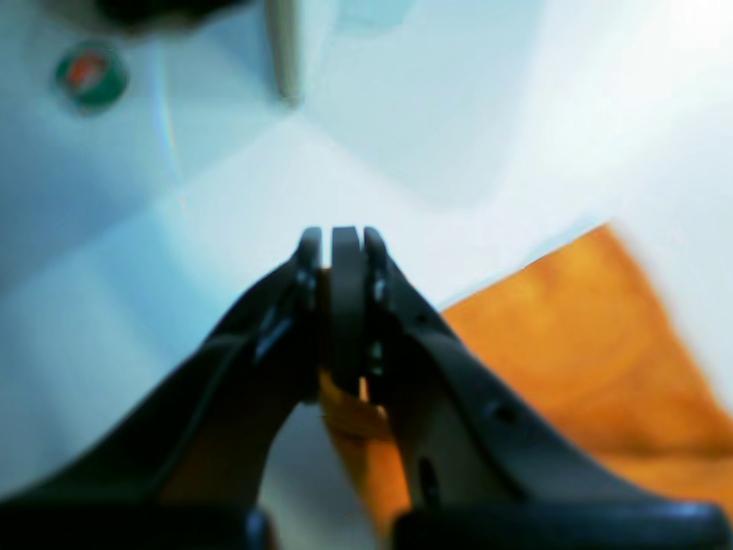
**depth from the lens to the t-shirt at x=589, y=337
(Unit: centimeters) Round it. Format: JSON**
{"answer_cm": 29}

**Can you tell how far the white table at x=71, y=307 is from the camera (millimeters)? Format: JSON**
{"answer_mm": 301}

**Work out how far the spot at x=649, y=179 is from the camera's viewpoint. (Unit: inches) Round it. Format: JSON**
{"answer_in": 13}

